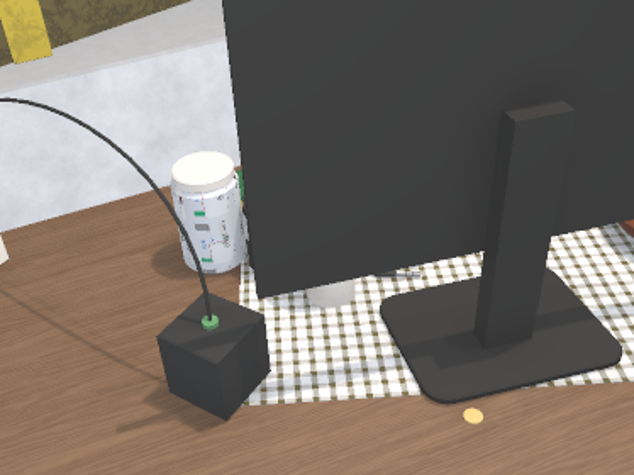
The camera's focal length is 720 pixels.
Relative to the camera, is the jar at pixel (x=209, y=211) farther off than the monitor at pixel (x=477, y=90)? Return a boolean.
true
Report the depth value at the point at (x=404, y=92). Roughly is fine. Tell me briefly.
Looks like 620 millimetres.
How far away does the point at (x=419, y=129) sit from the point where this was shot? Roughly is fine. Tell me briefly.
Close to 645 millimetres.
distance camera the point at (x=365, y=362)
Roughly is fine. Tell me briefly.
799 millimetres.
distance camera the point at (x=473, y=299)
Roughly is fine. Tell me briefly.
Approximately 862 millimetres.
Estimate the camera's range to the point at (x=204, y=326). Roughly is fine. Tell me briefly.
Around 720 millimetres.
What's the depth of the point at (x=587, y=60) in this frame? Roughly is fine. Tell me briefly.
Maybe 655 millimetres.
Estimate depth: the point at (x=244, y=335). Roughly is fine. Tell me briefly.
Close to 716 millimetres.
